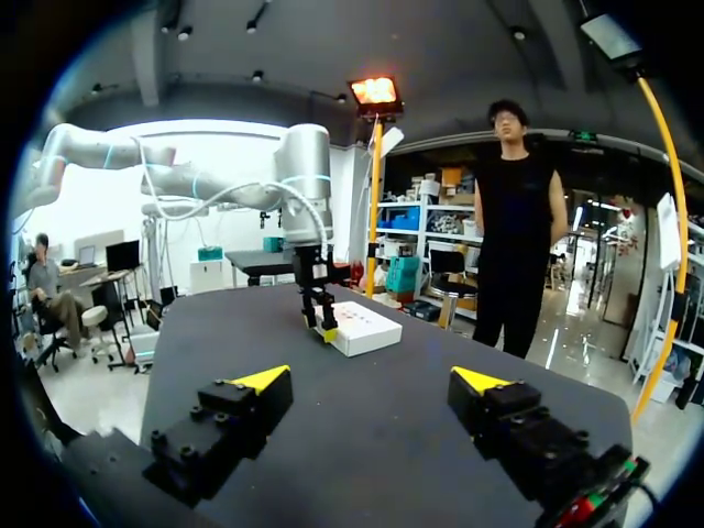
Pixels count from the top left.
### depth of pixel (514,369)
I need it in centimetres. Digits only.
39.7

### Estimate the distance from the camera to pixel (374,122). I need it in centimetres. Digits only.
108.1

### Estimate the camera's range to pixel (356,257). I need it in centimetres. Digits only.
397.4

### Out of pixel (303,325) and the box seen at (359,328), which one is the farther away?
pixel (303,325)

